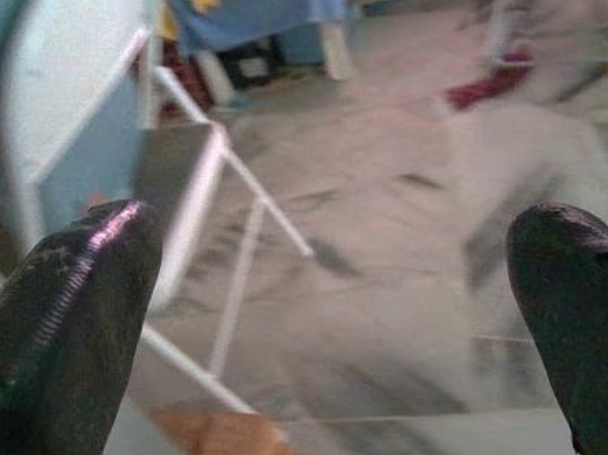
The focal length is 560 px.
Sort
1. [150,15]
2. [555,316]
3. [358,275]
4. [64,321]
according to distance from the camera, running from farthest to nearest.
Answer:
[358,275], [150,15], [555,316], [64,321]

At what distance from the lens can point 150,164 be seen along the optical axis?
884 millimetres

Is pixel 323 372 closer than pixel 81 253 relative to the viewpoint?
No

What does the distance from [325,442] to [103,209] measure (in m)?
0.894

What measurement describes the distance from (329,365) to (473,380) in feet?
0.799

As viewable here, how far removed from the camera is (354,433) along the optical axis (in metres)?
0.908

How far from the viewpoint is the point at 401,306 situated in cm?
104.6

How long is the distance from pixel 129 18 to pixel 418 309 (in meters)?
0.685

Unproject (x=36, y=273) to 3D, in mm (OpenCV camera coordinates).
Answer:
(-33, 6, 69)

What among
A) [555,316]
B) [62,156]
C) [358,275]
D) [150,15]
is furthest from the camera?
[358,275]

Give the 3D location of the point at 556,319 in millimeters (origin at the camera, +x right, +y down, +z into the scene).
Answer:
(38, 14, 86)

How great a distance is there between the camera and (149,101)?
3.049 ft

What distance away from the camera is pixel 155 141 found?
3.049ft

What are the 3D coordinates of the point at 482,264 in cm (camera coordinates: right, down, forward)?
(33.6, 6.9, 106.1)

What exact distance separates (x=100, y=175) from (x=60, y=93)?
7.11 inches

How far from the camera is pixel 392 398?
36.54 inches

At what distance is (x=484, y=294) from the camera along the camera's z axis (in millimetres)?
1013

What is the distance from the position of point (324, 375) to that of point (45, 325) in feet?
3.163

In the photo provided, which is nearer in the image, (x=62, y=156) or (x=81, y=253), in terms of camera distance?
(x=81, y=253)

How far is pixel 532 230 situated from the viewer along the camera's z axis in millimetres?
97

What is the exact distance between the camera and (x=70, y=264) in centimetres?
7.0

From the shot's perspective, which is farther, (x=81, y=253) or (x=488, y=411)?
(x=488, y=411)

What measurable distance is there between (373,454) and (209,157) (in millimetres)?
528
